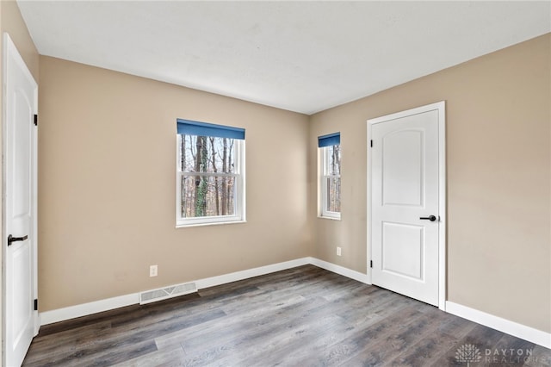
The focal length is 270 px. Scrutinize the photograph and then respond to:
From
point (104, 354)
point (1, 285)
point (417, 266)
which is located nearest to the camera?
point (1, 285)

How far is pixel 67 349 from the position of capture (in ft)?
6.84

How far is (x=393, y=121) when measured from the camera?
3.21m

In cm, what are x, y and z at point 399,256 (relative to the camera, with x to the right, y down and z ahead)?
(146, 86, 316)

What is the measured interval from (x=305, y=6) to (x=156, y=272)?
2.96 m

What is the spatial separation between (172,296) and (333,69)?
3030 millimetres

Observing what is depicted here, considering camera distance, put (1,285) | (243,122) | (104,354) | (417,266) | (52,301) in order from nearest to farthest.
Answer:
(1,285) < (104,354) < (52,301) < (417,266) < (243,122)

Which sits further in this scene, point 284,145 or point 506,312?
point 284,145

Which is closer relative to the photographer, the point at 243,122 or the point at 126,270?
the point at 126,270

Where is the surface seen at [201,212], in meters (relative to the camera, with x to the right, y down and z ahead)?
(-0.96, 0.38, 3.48)

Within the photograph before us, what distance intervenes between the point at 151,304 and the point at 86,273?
71 cm

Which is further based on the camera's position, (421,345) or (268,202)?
(268,202)

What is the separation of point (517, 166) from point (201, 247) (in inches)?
130

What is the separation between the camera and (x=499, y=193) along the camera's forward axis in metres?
2.36

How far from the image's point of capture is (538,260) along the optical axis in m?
2.14

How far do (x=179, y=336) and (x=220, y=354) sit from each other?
46cm

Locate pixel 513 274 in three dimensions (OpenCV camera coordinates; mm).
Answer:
(2021, 771, 2270)

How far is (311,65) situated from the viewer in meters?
2.67

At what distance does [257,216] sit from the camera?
386cm

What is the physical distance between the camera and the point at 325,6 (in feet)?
5.86

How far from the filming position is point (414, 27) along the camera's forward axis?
6.66 ft

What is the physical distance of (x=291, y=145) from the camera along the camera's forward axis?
4223 millimetres

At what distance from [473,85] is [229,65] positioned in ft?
7.70
